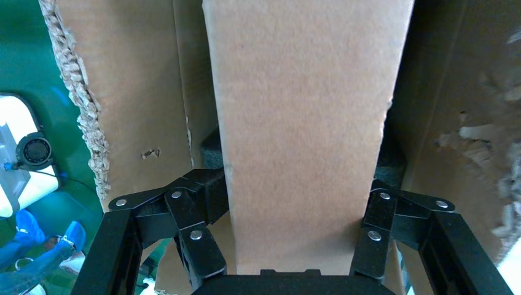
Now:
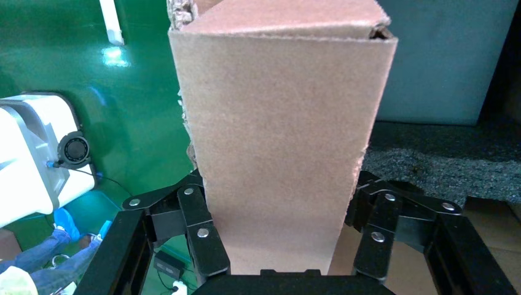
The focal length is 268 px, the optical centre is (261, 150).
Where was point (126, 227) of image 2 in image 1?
on the gripper
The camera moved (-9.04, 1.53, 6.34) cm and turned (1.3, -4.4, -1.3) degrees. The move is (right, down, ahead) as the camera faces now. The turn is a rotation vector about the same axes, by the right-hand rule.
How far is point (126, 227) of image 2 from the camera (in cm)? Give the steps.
In image 1: it moves with the camera, so can't triangulate
Depth by eye ≈ 9.9 cm
